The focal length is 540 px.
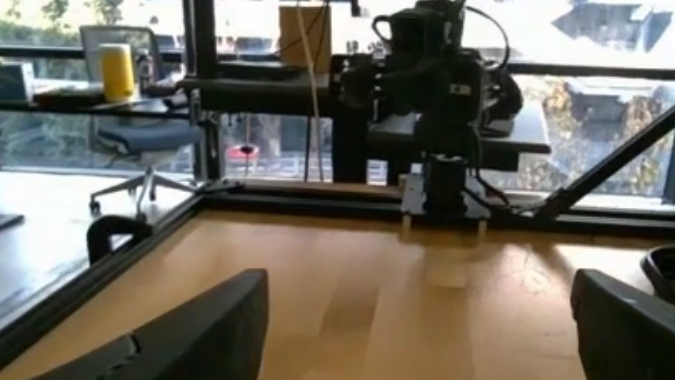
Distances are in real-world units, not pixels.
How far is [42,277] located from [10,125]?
1656 millimetres

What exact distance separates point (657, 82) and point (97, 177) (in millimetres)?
3403

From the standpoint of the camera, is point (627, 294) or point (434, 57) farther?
point (434, 57)

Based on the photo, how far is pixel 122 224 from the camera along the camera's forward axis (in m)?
0.680

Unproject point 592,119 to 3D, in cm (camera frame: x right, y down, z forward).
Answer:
(147.2, -40.9, 301.5)

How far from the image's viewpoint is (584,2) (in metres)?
2.836

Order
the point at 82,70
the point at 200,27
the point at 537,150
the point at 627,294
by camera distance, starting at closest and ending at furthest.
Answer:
1. the point at 627,294
2. the point at 537,150
3. the point at 200,27
4. the point at 82,70

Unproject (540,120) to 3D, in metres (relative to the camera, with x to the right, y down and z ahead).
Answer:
(0.460, -0.156, 1.190)

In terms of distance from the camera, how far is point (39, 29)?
330.7 centimetres

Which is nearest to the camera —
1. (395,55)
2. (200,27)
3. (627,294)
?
(627,294)

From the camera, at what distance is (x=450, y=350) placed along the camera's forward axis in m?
0.473

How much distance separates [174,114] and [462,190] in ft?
4.546

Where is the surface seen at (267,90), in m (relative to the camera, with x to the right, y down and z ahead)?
(-0.141, -0.203, 1.124)

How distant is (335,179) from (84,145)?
282.1cm

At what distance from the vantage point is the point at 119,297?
1.852 ft

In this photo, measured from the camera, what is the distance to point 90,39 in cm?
259.7

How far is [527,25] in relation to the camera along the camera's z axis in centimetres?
293.1

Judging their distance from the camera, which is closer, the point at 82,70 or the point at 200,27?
the point at 200,27

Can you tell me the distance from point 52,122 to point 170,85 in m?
1.653

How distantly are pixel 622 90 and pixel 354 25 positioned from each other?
7.301 ft

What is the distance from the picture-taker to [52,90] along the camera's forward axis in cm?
211.0

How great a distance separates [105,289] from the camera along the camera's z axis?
0.585 meters
